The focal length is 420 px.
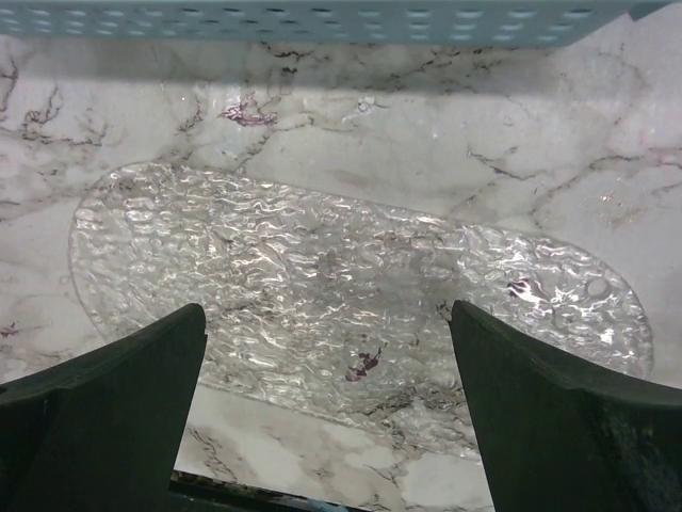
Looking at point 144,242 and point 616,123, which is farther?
point 144,242

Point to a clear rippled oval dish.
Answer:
(214, 236)

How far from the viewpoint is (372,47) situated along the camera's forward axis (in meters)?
0.177

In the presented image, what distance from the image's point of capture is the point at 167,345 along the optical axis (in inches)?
4.60

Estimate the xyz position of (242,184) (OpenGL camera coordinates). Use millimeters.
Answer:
(-49, 36, -202)

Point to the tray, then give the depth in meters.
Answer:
(321, 19), 0.146 meters

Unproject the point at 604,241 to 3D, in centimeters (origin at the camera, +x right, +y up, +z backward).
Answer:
(11.2, 0.7, -17.8)

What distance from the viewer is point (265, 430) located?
0.766 feet

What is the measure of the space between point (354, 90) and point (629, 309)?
0.155 m

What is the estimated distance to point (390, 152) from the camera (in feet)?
0.609

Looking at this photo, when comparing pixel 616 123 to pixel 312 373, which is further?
pixel 312 373

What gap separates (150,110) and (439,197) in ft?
0.476

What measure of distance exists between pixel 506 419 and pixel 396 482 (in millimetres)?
152

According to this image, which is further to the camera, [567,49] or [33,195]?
[33,195]

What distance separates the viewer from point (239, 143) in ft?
0.649

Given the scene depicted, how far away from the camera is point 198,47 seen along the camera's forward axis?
0.191 meters

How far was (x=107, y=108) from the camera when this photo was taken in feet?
0.676

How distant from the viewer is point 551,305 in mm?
188

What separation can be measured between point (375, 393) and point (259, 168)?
12.6 centimetres
